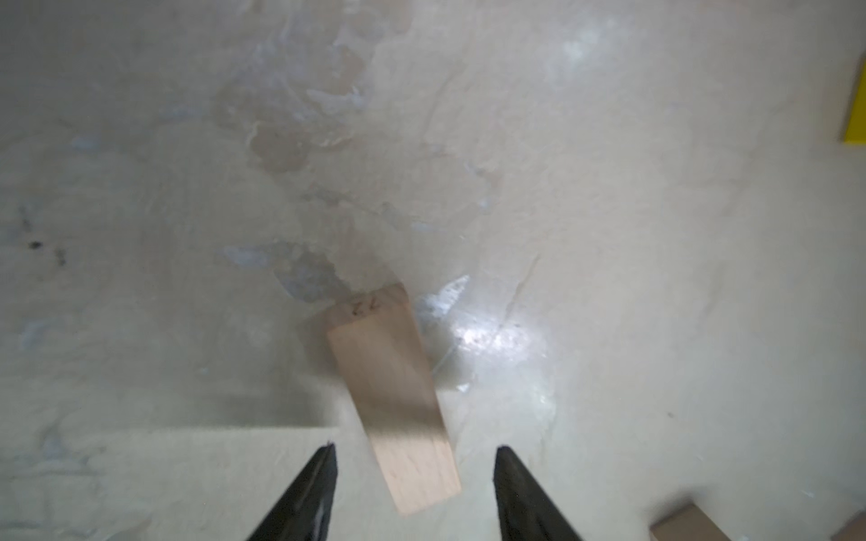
Measured along its longest side, the block near x=374, y=339 is about 8 cm.
From the lens, the block near x=374, y=339 is about 9 cm away.
